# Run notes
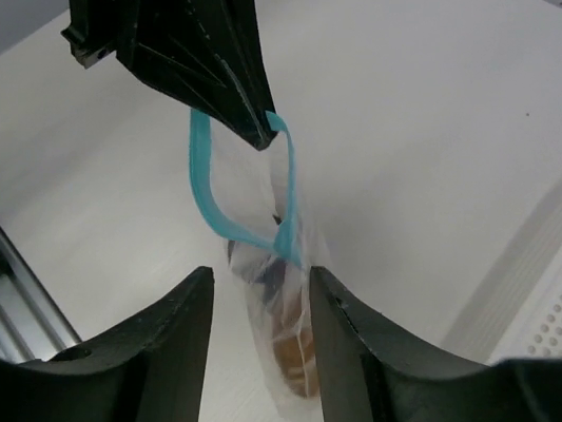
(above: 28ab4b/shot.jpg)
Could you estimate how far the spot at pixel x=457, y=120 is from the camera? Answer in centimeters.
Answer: Around 48.5 cm.
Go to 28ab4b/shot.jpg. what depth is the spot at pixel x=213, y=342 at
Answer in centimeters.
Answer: 39.7 cm from the camera.
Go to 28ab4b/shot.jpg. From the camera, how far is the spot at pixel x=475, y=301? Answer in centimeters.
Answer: Its depth is about 39.3 cm.
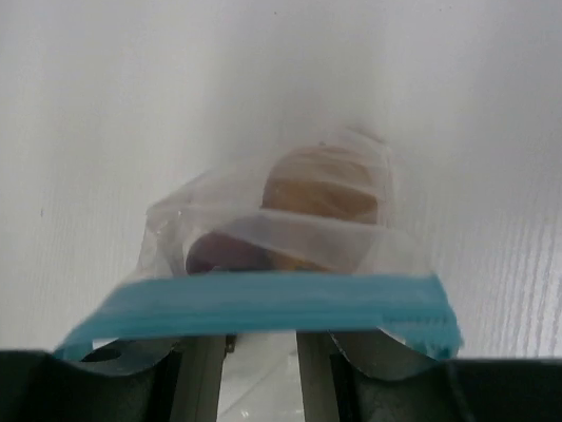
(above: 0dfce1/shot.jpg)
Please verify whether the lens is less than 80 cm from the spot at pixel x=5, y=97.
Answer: yes
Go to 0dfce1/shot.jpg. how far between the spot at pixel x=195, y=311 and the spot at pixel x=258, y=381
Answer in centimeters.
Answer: About 17.4 cm apart.
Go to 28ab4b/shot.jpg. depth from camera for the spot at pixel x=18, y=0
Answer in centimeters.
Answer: The camera is 65.3 cm from the spot at pixel x=18, y=0.
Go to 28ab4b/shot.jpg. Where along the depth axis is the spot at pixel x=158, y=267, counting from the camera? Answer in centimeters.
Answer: Estimated at 43.8 cm.
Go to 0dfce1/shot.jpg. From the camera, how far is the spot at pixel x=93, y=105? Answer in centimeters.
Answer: Its depth is about 29.2 cm.
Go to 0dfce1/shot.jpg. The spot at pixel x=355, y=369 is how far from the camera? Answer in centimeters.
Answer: It's about 6.5 cm away.
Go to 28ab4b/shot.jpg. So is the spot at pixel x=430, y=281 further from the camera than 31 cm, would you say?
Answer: yes
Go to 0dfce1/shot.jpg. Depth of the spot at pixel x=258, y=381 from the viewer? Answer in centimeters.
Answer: Somewhere near 25.1 cm.
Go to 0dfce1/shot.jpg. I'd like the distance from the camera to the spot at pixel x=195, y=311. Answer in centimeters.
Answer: It's roughly 9.7 cm from the lens.
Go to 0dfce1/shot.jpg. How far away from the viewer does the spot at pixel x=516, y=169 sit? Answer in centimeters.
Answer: Around 20.5 cm.
